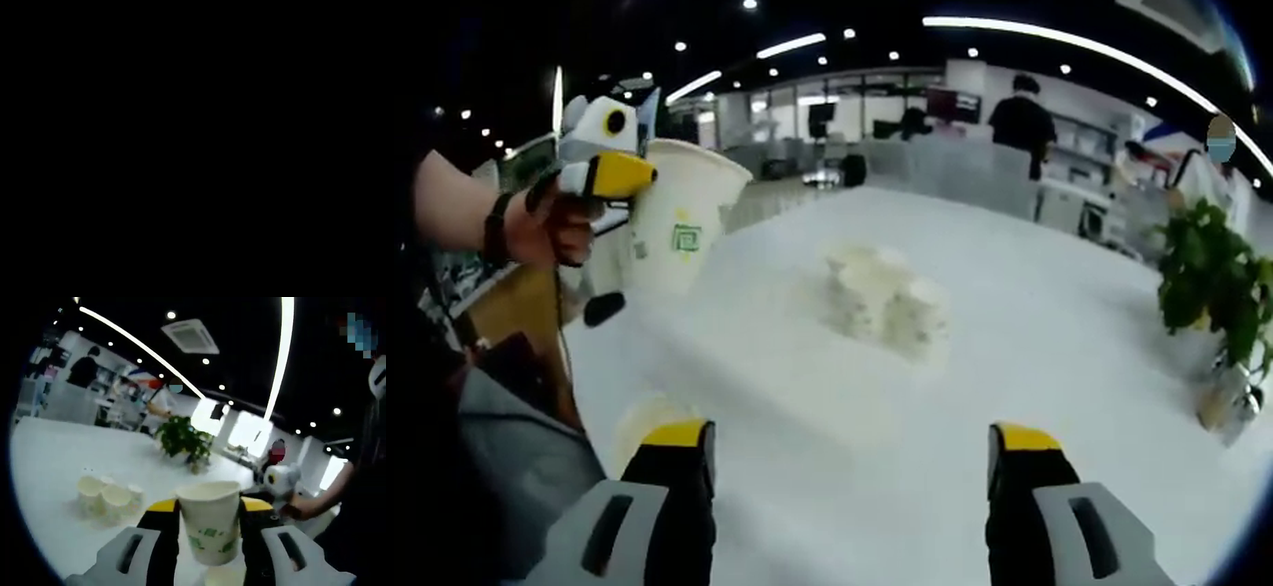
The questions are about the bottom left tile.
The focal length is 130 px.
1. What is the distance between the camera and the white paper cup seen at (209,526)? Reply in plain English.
The camera is separated from the white paper cup seen at (209,526) by 8.6 centimeters.
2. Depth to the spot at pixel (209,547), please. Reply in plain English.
The camera sees the spot at pixel (209,547) at a depth of 8.6 centimeters.
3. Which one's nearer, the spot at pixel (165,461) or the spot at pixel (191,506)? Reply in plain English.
The nearer to the camera, of the spot at pixel (165,461) and the spot at pixel (191,506), is the spot at pixel (191,506).
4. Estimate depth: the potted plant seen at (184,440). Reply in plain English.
Along the camera's viewing axis, the potted plant seen at (184,440) is 74.8 centimeters out.
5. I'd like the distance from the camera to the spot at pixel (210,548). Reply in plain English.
Along the camera's viewing axis, the spot at pixel (210,548) is 8.6 centimeters out.
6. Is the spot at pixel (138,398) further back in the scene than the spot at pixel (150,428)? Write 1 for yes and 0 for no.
1
